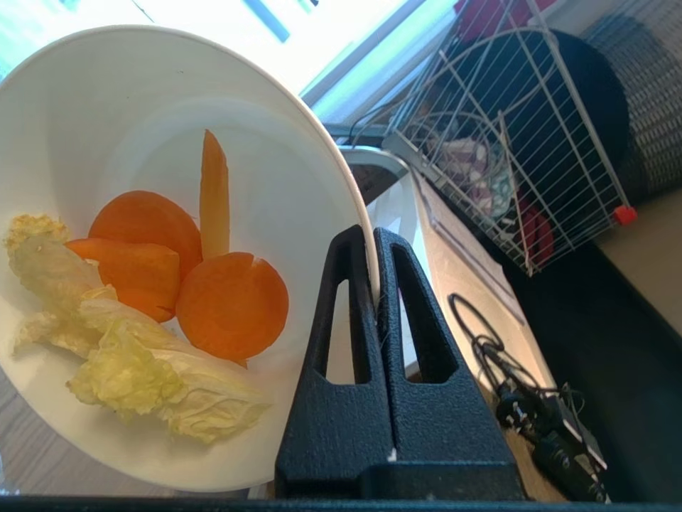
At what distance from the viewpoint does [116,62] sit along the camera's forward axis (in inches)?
4.82

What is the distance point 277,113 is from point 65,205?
0.080m

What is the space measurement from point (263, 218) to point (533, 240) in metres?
0.869

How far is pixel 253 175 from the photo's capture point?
154mm

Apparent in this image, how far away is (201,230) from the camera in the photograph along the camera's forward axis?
0.529ft

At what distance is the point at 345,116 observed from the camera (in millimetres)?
1276

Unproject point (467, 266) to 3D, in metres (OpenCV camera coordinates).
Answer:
(0.204, 0.017, 0.753)

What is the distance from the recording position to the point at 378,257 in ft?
0.384

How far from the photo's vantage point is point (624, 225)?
88.1 centimetres

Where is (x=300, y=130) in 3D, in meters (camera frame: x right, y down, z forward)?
(-0.012, -0.036, 0.133)

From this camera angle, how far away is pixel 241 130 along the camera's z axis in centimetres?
14.7

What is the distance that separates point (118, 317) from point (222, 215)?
0.047m

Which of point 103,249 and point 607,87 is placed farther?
point 607,87

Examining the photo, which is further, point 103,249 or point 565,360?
point 565,360

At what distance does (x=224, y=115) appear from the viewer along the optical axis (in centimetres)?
14.5

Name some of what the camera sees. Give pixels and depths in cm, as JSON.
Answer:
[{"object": "dish", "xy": [90, 128], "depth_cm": 14.1}]

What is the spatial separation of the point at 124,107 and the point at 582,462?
20.52 inches

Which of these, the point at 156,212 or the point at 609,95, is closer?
the point at 156,212
